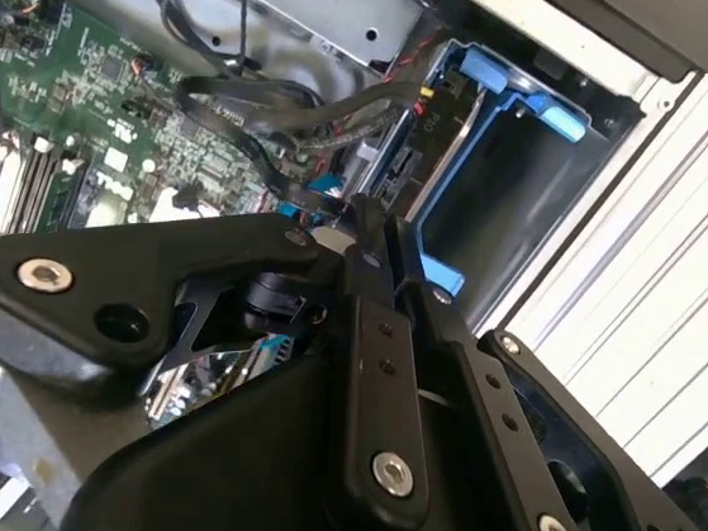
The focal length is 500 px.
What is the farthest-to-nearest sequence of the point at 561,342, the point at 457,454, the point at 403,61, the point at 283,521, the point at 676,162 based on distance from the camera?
the point at 561,342 → the point at 676,162 → the point at 403,61 → the point at 457,454 → the point at 283,521

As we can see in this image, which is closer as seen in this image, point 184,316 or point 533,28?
point 184,316

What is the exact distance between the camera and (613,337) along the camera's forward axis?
36.4 centimetres

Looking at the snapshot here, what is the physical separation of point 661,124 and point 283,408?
156 mm

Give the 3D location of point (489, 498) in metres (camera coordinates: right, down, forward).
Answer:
(0.020, 0.034, 0.074)

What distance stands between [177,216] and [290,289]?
0.26 metres

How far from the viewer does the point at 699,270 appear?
1.108ft

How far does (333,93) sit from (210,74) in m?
0.08

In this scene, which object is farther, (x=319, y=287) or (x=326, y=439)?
(x=319, y=287)

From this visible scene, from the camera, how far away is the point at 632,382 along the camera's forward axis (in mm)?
377

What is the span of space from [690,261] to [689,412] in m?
0.13

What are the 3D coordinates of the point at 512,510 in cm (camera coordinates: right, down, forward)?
(2.2, 3.3, 6.9)

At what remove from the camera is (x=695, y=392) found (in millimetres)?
376

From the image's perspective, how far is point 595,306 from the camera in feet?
1.17

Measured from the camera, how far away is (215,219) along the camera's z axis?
0.10 meters

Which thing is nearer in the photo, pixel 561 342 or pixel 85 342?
pixel 85 342

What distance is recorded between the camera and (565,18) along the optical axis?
0.15 meters

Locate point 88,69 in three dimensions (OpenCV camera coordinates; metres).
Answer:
(-0.171, -0.126, 0.317)

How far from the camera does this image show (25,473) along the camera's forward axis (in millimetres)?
66

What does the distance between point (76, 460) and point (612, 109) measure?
182 millimetres

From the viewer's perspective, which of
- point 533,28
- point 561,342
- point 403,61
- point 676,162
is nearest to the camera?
point 533,28

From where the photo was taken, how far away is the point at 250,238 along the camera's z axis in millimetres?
104

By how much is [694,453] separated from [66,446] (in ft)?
1.56
